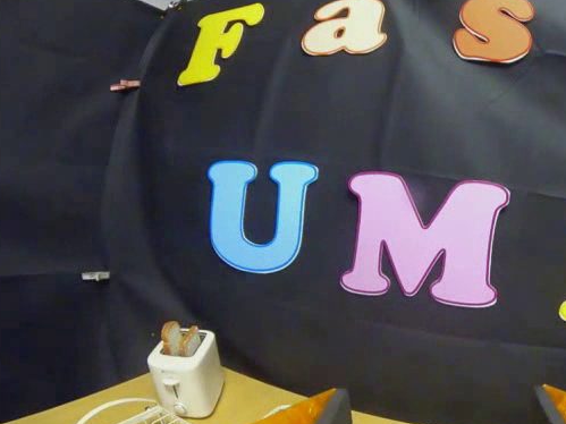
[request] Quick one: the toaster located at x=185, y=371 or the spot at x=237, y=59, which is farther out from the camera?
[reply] The spot at x=237, y=59, I'd say.
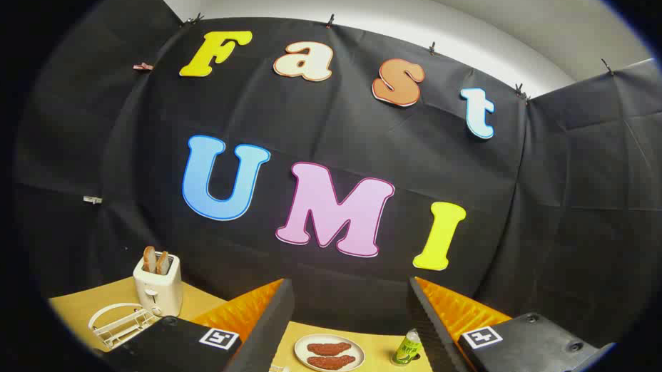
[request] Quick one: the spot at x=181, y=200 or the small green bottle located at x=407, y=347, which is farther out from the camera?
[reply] The spot at x=181, y=200, I'd say.
